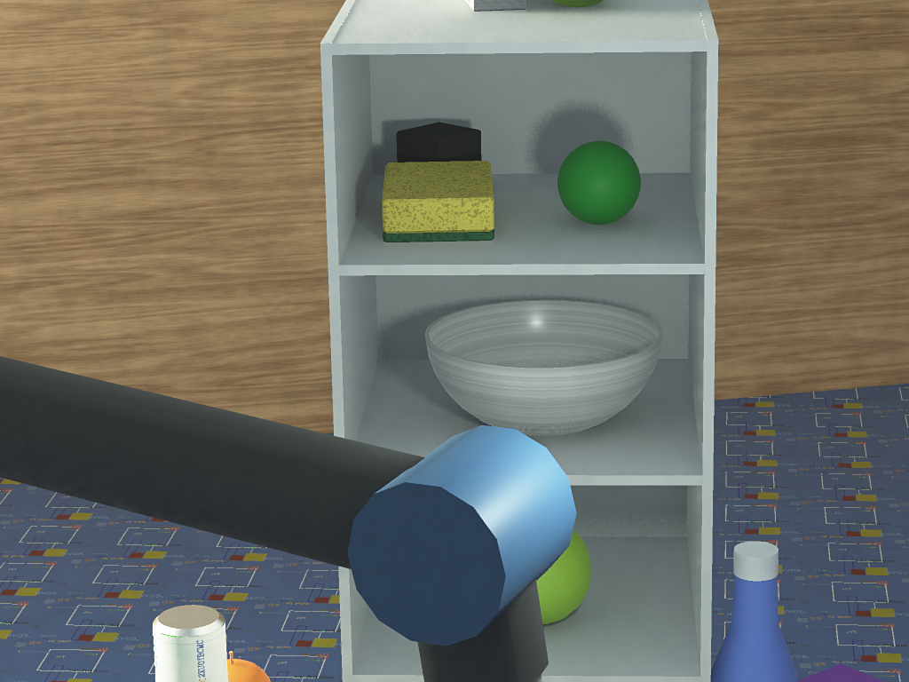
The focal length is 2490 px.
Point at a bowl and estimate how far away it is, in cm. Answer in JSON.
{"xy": [544, 344], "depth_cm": 181.0}
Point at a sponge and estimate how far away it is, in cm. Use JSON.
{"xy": [438, 202], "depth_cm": 165.3}
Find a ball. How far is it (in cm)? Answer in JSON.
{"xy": [598, 182], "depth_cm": 166.5}
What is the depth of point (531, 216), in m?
1.724
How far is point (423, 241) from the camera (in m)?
1.662
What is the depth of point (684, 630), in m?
1.753
